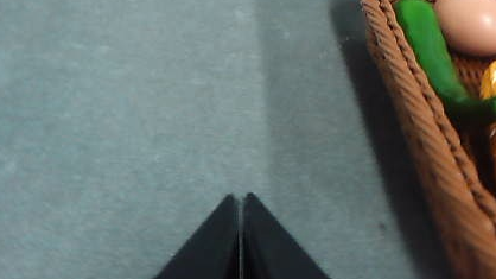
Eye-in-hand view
Prompt: If the gripper moved sideways into the pinkish egg at 475,21, which side of the gripper, left or right, would lead into the contact, as the camera sees it?
Response: right

Prompt: If I tell the robot to shift its gripper rightward in the camera frame, will that help it reach the pinkish egg at 475,21?
Response: yes

